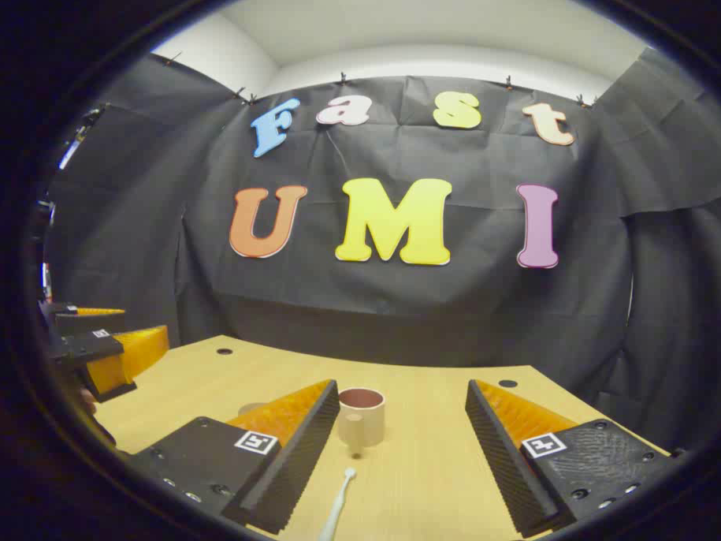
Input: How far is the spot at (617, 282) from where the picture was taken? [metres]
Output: Looks like 0.509 metres.
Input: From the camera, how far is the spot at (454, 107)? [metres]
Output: Maybe 0.771 metres.
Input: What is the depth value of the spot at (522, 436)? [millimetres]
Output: 64 millimetres from the camera.
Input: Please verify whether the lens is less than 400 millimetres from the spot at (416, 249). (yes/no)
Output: no
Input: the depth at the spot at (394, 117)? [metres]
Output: It's roughly 0.822 metres from the lens.
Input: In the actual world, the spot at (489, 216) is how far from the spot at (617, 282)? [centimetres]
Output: About 54.5 centimetres apart.
